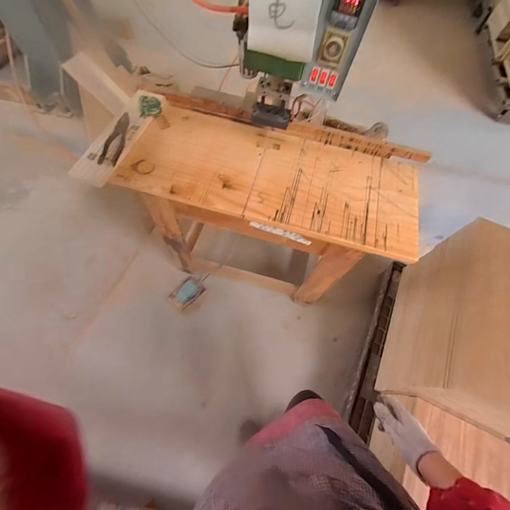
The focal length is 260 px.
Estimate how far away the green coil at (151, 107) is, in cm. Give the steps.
Edge pixels: (139, 106), (162, 106)
Actual size parallel to the image plane ≈ 6.6 cm
Apparent size = 162 − 139 = 23 px
Depth = focal length × actual size / apparent size = 260 × 6.6 / 23 = 74.6 cm
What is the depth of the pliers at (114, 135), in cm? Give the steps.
Edge pixels: (124, 112), (101, 164)
Actual size parallel to the image plane ≈ 15.7 cm
Apparent size = √((124 − 101)² + (164 − 112)²) = 57 px
Depth = focal length × actual size / apparent size = 260 × 15.7 / 57 = 71.6 cm
